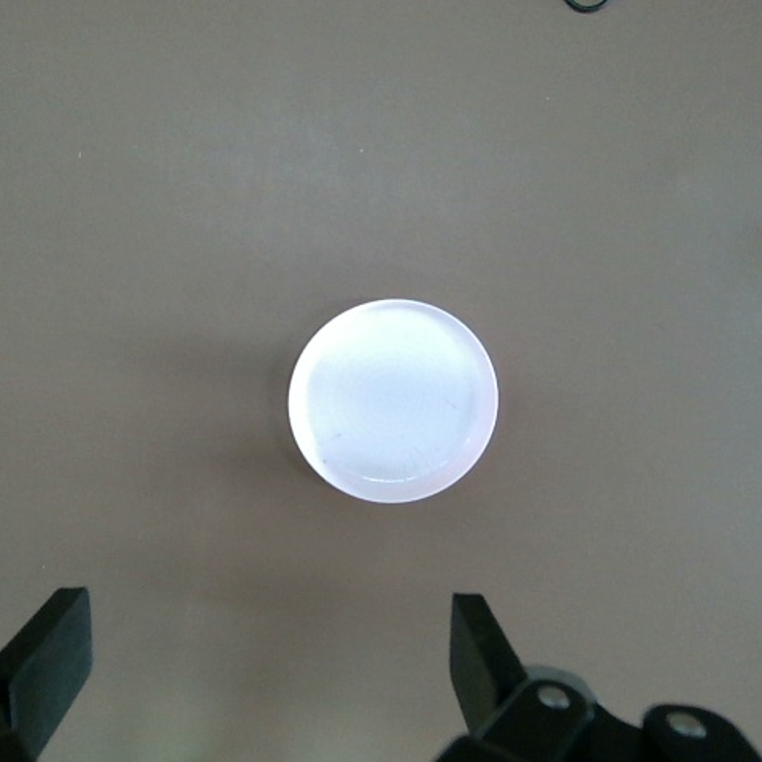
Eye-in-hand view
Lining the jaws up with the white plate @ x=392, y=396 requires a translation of 8.3 cm to the right and 0.3 cm up.
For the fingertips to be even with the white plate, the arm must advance 39.5 cm.
